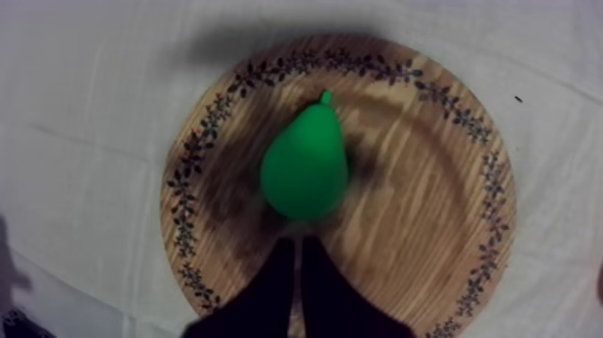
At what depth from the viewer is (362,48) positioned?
0.851ft

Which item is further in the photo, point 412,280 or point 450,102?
point 412,280

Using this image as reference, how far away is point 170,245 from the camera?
288 mm

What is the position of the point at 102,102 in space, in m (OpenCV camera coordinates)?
(-0.198, -0.065, 0.285)

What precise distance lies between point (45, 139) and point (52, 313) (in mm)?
217

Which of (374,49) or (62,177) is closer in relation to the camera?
(374,49)

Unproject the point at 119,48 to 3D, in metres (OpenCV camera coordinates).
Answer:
(-0.180, -0.115, 0.277)

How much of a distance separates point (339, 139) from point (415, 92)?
0.078 meters

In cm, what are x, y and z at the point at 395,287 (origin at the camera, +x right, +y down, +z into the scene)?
(7.2, 10.1, 28.5)

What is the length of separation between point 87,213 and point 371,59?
1.001 ft

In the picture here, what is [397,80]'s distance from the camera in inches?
10.28

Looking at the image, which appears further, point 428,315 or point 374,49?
point 428,315

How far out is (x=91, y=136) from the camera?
289mm

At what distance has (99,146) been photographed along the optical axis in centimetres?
29.0

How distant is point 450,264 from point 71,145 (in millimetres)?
379

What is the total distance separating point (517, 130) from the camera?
268 mm

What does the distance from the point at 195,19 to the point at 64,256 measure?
288 millimetres

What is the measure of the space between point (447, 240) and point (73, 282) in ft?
1.282

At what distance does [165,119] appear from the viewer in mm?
283

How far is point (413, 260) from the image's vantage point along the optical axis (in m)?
0.281

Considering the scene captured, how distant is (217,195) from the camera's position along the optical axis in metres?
0.284
